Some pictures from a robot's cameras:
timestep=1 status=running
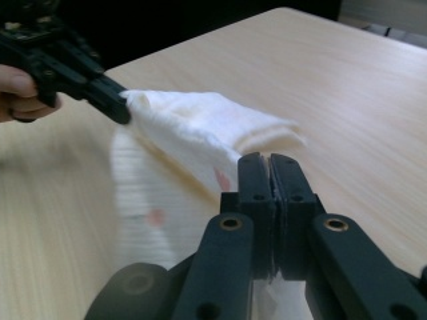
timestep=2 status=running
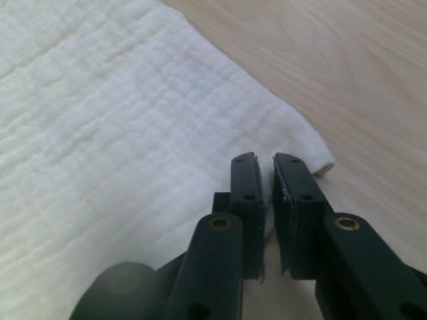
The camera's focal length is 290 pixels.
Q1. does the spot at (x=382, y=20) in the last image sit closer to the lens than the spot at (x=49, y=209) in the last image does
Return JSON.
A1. {"value": false}

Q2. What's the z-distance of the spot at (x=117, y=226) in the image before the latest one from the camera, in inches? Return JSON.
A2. {"value_in": 10.9}

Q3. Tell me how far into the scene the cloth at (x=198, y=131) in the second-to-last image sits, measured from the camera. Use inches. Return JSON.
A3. {"value_in": 8.5}

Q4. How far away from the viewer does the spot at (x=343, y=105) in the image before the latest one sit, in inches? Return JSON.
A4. {"value_in": 13.6}

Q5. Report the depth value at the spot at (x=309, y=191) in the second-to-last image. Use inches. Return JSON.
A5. {"value_in": 3.1}

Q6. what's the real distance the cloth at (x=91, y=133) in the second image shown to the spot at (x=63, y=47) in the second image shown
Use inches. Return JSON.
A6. {"value_in": 2.9}

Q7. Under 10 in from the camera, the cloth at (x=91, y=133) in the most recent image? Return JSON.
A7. {"value": true}

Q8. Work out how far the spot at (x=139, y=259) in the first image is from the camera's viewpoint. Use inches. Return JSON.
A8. {"value_in": 9.6}

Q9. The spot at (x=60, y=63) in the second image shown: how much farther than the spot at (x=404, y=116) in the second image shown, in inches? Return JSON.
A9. {"value_in": 1.4}

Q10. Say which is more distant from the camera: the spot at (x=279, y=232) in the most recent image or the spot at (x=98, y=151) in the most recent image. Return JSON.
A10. {"value": "spot at (x=98, y=151) in the most recent image"}

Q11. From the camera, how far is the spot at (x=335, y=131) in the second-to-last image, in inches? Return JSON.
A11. {"value_in": 12.4}

